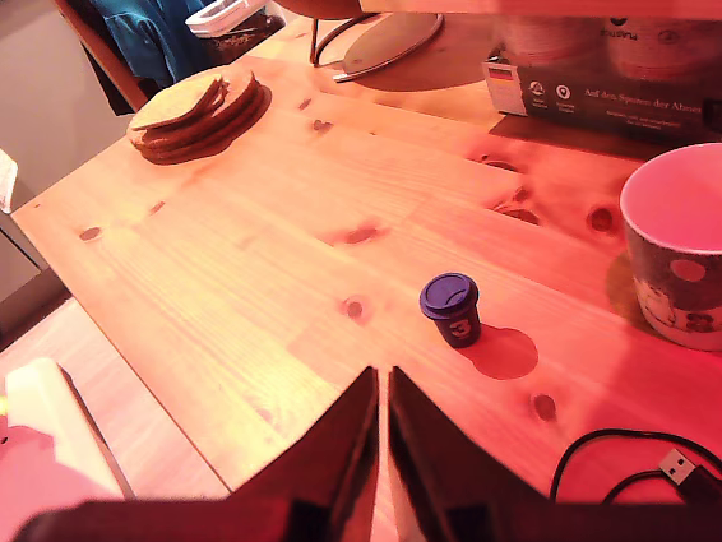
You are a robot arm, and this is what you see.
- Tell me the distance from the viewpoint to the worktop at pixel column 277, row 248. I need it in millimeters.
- 532 millimeters
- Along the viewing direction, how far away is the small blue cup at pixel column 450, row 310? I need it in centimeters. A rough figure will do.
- 35 centimeters
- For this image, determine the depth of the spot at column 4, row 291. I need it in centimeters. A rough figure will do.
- 204 centimeters
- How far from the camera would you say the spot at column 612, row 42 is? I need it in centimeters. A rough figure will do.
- 42 centimeters
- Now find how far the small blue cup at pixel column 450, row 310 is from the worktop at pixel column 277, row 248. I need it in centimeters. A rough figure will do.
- 23 centimeters
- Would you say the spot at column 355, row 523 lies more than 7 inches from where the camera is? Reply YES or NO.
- NO
